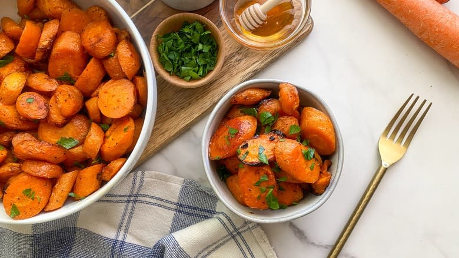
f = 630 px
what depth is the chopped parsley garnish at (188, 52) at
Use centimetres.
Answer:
Its depth is about 58.2 centimetres.
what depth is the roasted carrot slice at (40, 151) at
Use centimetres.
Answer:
Its depth is about 52.1 centimetres.
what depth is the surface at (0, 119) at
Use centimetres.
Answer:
Its depth is about 53.5 centimetres.
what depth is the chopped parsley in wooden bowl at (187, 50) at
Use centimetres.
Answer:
Its depth is about 58.2 centimetres.
